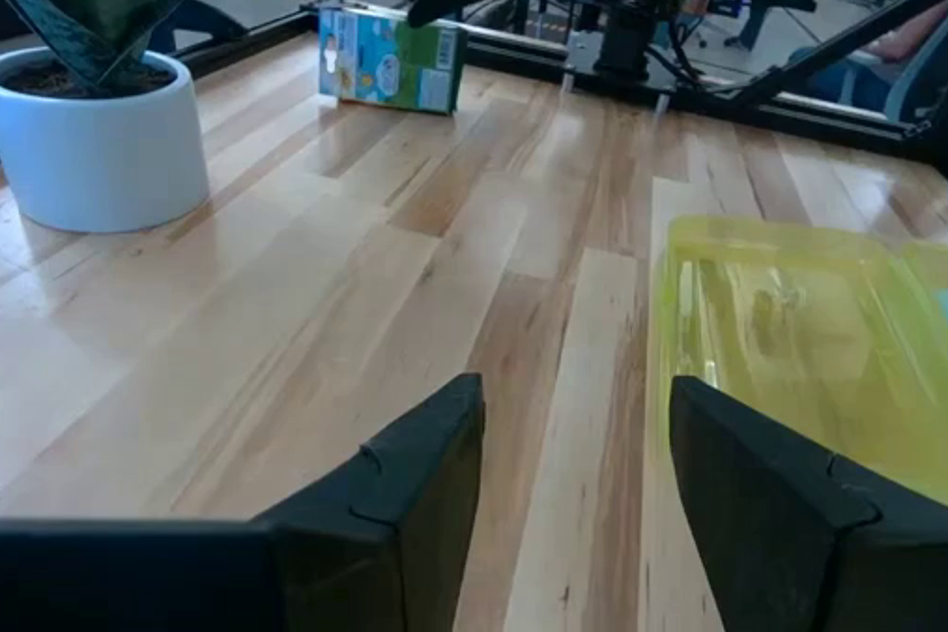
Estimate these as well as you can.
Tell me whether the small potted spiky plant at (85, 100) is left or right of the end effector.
Left.
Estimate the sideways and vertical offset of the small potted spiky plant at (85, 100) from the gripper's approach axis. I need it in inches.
9.1 inches to the left, 1.9 inches up.
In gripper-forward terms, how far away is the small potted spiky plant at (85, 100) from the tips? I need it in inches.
Roughly 8.4 inches.
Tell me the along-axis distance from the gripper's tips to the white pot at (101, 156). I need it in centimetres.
Roughly 21.5 centimetres.
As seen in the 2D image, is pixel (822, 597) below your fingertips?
Yes.
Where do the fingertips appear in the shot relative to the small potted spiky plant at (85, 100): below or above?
Below.
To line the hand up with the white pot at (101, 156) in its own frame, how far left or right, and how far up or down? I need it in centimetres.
23.0 centimetres to the left, 2.0 centimetres up.
